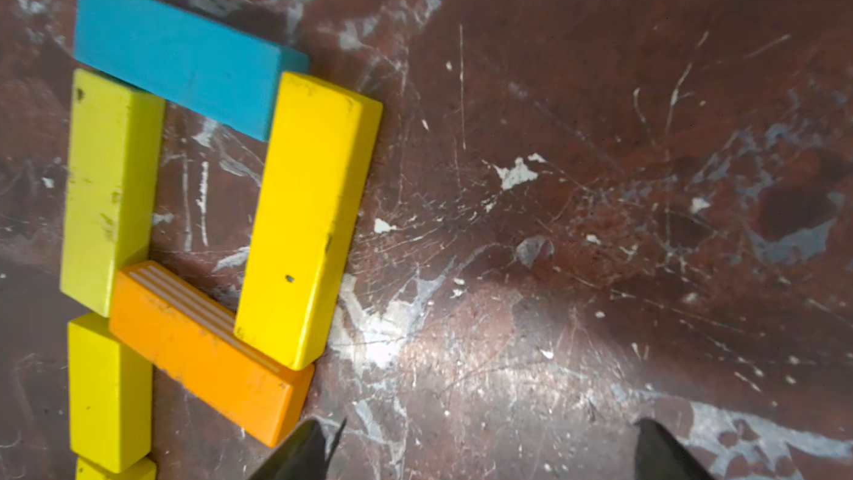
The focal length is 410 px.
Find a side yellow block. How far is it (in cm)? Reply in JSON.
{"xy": [110, 374], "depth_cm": 17.4}
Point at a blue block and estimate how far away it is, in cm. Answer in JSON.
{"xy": [216, 70], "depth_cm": 13.7}
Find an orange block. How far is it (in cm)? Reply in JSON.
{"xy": [167, 321], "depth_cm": 16.0}
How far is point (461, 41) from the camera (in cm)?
12.7
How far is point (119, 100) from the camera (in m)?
0.151
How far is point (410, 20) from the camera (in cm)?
13.1
